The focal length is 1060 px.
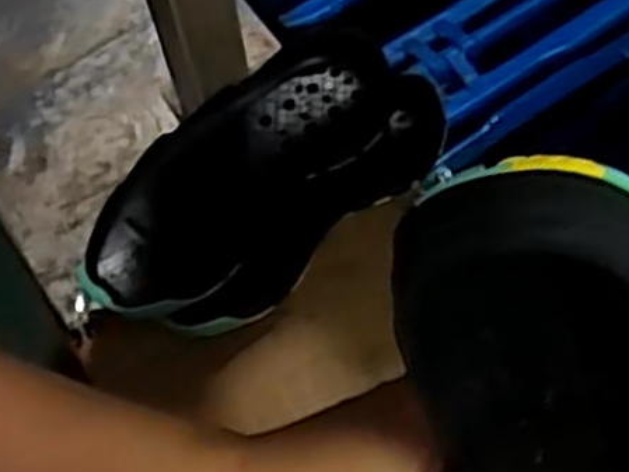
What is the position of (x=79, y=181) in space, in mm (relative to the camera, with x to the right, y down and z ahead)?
(-164, -38, 740)

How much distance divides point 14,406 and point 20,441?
13 mm

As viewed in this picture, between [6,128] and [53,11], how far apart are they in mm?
104

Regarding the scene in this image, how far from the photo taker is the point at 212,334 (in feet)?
2.169

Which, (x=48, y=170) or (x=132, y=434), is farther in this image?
(x=48, y=170)

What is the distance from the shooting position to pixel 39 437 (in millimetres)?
364

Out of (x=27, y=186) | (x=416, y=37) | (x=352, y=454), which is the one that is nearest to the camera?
(x=352, y=454)

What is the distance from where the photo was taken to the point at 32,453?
363 millimetres

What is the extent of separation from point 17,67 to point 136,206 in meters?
0.193

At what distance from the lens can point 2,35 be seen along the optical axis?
0.809 meters

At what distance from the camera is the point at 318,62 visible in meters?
0.685

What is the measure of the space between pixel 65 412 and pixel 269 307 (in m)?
0.309

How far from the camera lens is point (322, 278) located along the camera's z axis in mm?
694

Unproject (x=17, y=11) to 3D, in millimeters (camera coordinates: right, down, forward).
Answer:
(-228, -172, 819)

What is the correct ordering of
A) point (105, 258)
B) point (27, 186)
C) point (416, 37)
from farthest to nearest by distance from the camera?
point (416, 37), point (27, 186), point (105, 258)

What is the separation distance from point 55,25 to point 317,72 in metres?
0.238

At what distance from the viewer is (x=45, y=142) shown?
0.758 m

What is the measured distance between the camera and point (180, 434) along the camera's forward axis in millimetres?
360

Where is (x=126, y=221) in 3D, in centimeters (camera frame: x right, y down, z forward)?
(-11.7, -0.9, 66.0)

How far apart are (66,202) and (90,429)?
0.396 metres

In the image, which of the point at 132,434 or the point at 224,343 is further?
the point at 224,343

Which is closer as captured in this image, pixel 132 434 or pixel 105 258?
pixel 132 434

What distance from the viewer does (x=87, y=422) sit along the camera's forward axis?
0.364 m
